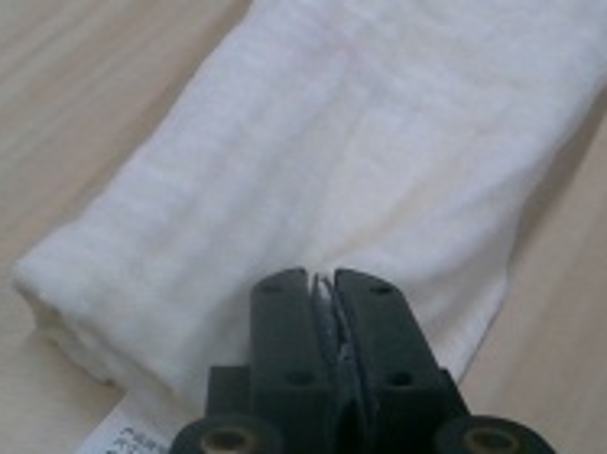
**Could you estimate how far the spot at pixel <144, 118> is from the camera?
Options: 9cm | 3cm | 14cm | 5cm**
14cm

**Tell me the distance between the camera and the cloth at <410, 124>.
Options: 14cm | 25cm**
14cm

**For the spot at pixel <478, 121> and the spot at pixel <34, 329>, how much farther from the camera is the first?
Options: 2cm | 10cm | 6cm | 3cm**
3cm

